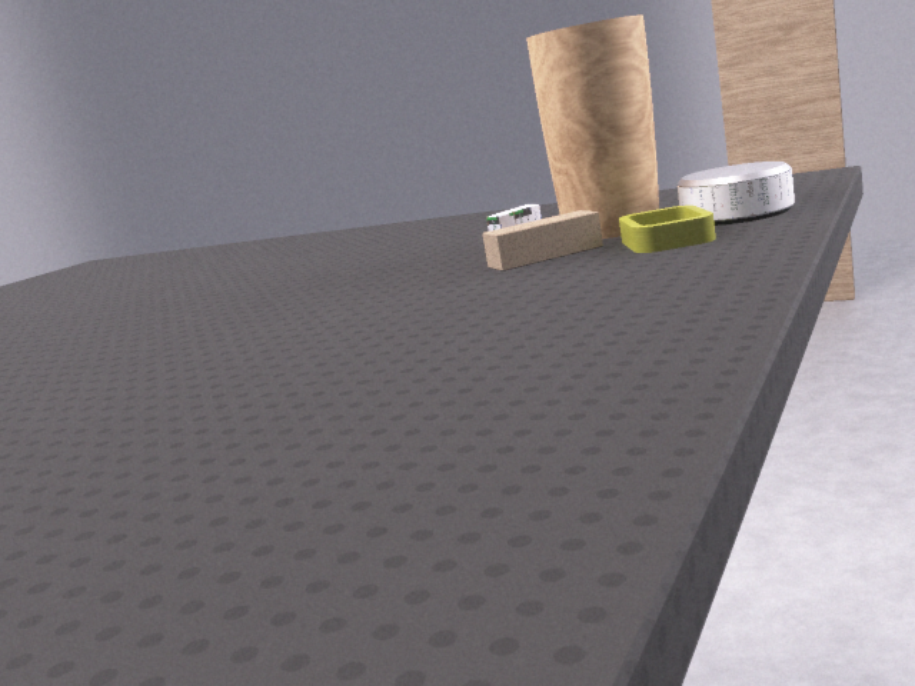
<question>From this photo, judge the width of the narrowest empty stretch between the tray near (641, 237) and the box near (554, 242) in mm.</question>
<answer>15</answer>
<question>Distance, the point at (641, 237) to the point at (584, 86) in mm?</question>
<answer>136</answer>
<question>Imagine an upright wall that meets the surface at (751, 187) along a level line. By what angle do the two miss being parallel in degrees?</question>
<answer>1</answer>
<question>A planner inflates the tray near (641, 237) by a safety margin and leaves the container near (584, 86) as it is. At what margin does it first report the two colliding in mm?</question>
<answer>16</answer>
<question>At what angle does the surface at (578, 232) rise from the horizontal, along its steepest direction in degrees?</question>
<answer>90</answer>
